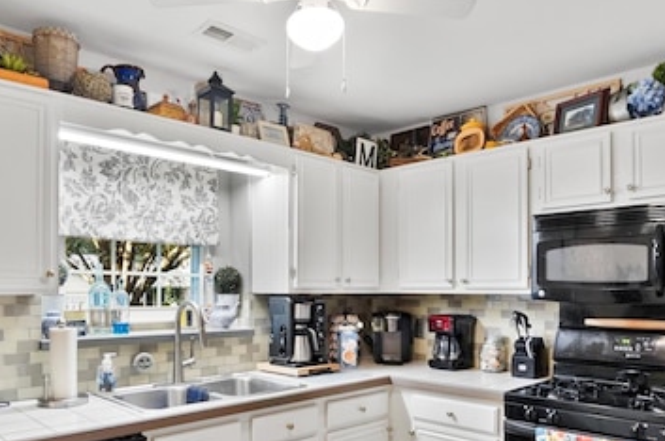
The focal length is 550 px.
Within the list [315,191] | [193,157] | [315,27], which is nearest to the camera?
[315,27]

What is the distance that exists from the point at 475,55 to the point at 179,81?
150cm

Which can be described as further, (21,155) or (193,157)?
(193,157)

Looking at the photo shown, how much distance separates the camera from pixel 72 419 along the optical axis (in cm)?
191

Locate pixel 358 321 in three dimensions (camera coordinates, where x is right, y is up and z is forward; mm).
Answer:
(162, -652, 3500)

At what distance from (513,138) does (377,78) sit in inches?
33.7

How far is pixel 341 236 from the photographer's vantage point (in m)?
3.33

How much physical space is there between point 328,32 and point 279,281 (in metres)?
1.58

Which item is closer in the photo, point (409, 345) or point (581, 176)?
point (581, 176)

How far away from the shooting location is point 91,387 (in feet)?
7.92

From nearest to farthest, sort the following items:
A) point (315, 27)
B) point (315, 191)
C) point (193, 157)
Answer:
point (315, 27) → point (193, 157) → point (315, 191)

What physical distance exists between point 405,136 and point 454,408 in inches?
74.5

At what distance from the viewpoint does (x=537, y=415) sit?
2.45 meters

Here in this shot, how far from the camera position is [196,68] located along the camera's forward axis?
2907 mm

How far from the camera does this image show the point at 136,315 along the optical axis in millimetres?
2743

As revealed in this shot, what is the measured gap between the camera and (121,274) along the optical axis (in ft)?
9.00

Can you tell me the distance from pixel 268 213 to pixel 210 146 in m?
0.58

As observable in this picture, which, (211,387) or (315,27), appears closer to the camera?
(315,27)

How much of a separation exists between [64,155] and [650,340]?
288cm

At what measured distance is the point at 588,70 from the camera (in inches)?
119

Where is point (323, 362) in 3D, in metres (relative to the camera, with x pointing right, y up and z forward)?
(-0.06, -0.81, 3.08)

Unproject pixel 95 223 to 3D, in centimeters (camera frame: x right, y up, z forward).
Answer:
(-113, -2, 258)

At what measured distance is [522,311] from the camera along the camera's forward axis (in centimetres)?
322
